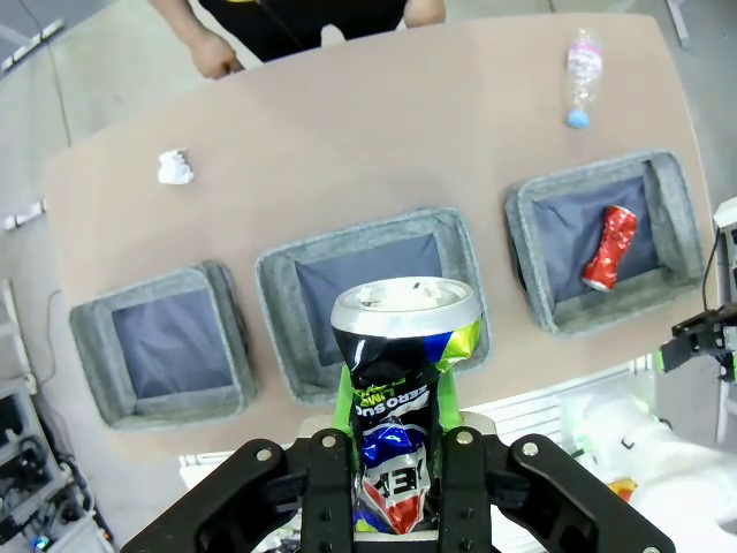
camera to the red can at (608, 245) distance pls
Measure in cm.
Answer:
54.8 centimeters
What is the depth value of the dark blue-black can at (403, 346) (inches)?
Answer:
4.9 inches
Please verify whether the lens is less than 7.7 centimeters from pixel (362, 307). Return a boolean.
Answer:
False
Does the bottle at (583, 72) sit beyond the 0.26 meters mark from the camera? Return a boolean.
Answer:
True
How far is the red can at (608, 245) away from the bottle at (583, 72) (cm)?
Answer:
26.8 centimeters
